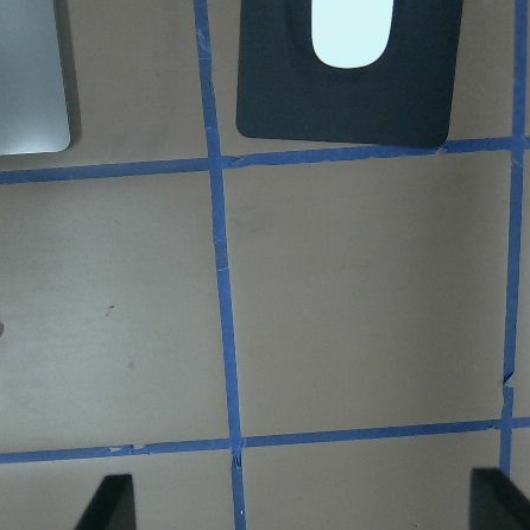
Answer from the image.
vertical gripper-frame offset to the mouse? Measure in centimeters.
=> up by 21.4
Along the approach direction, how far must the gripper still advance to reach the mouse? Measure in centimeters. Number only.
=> 26.5
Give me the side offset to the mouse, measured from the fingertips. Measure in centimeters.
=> right by 5.5
